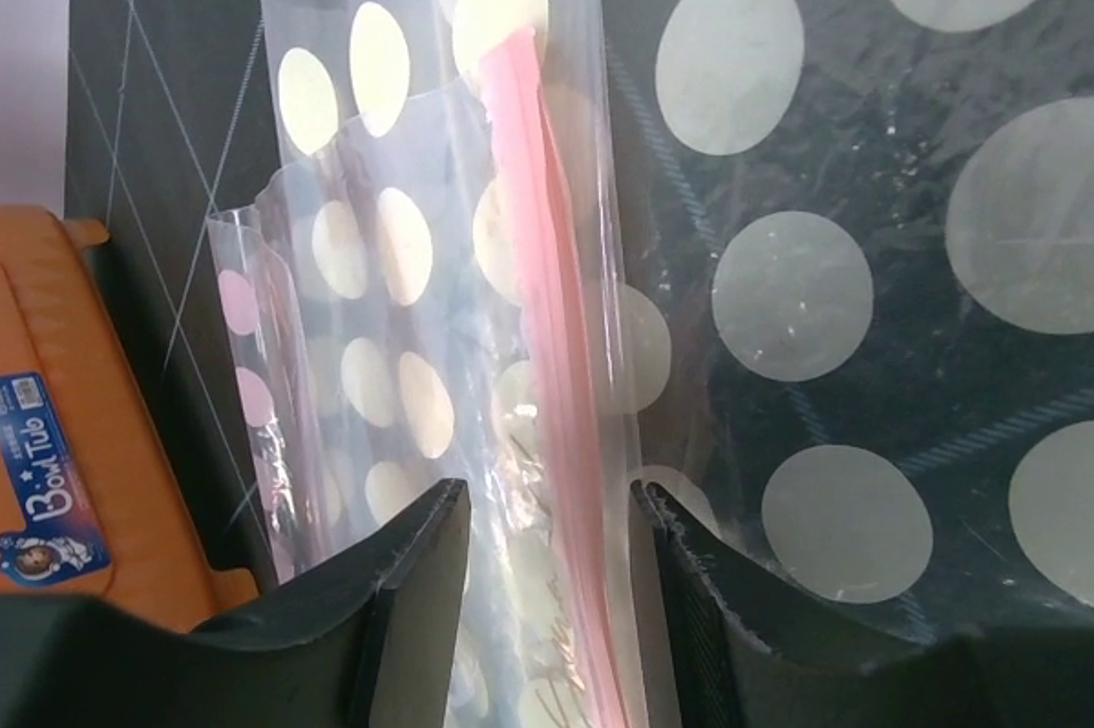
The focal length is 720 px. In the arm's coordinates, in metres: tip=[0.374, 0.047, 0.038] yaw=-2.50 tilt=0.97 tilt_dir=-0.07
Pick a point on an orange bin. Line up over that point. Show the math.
Orange bin: pixel (83, 504)
Where the gripper would land: (567, 491)
Offset right in the picture ≈ -0.307 m
Offset up in the picture ≈ -0.094 m
Picture right, in the arm's axes = (cos(yaw), sin(yaw)) = (cos(-2.50), sin(-2.50)) = (-0.801, -0.598)
Picture up, in the arm's axes = (-sin(yaw), cos(yaw)) = (0.598, -0.801)
Move = offset right × picture right + offset up × picture up = -0.307 × (-0.801, -0.598) + (-0.094) × (0.598, -0.801) = (0.190, 0.259) m
Target = tip + move = (0.374, 0.047) + (0.190, 0.259) = (0.564, 0.306) m
Distance to move = √(0.190² + 0.259²) = 0.321 m
Lined up before the move (within 0.02 m)? 0.321 ≥ 0.02, so no
